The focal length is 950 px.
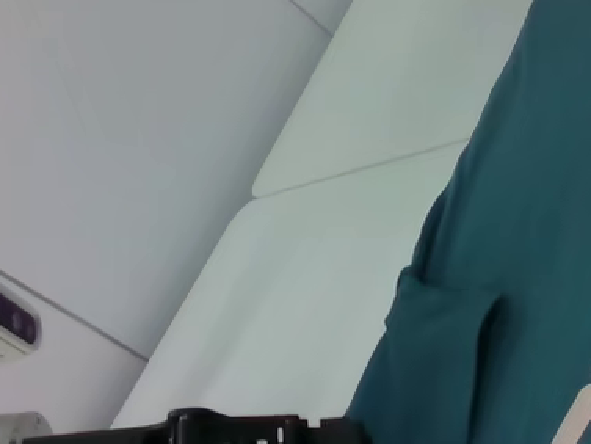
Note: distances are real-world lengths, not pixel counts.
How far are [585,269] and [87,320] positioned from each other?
54.6cm

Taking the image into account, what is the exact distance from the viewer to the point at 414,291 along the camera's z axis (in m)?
0.537

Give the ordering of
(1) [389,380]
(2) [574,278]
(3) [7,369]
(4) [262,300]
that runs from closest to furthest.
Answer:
(2) [574,278] < (1) [389,380] < (4) [262,300] < (3) [7,369]

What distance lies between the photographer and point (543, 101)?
56.1 centimetres

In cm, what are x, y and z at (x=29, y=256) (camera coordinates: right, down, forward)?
(-23.1, 3.0, 85.0)

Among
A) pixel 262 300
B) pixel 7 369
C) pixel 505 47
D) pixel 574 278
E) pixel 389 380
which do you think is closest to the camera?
pixel 574 278

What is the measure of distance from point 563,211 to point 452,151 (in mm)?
153

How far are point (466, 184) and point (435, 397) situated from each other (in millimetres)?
156

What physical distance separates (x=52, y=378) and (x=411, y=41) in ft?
1.414

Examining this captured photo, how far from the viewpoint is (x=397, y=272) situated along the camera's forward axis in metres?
0.590

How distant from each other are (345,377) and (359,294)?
6.6cm

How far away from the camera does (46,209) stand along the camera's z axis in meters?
0.856

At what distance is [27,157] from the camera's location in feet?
2.783

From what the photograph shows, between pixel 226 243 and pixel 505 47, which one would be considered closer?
pixel 505 47

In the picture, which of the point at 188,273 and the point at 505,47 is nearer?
the point at 505,47

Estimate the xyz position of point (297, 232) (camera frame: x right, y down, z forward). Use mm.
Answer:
(1, 9, 762)

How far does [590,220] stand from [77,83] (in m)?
0.547

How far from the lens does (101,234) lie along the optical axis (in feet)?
2.890

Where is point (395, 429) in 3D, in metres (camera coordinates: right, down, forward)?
(0.051, 0.106, 0.483)

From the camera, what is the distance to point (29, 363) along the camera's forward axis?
0.849m

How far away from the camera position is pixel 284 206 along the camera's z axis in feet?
2.684

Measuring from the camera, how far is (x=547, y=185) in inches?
19.93

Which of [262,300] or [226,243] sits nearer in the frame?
[262,300]
